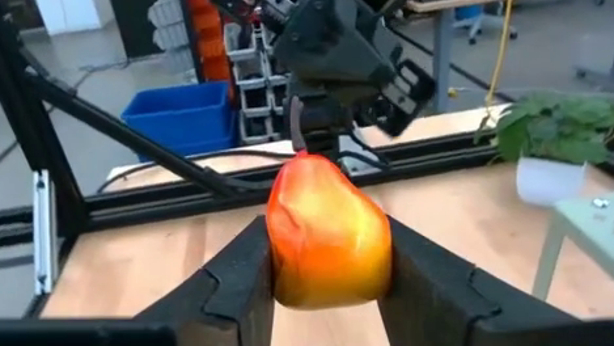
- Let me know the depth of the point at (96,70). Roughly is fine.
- Looks like 422 centimetres.
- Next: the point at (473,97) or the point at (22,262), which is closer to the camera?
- Pretty sure it's the point at (22,262).
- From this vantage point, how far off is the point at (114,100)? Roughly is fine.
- Estimated at 331 centimetres.
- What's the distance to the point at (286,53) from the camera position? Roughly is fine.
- The point at (286,53) sits about 28 centimetres away.
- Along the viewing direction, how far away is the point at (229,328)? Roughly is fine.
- Somewhere near 6 centimetres.
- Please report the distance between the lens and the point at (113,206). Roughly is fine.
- Somewhere near 61 centimetres.
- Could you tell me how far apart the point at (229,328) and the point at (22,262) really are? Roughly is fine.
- 66 centimetres
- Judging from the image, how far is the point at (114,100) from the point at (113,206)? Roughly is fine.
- Approximately 306 centimetres.
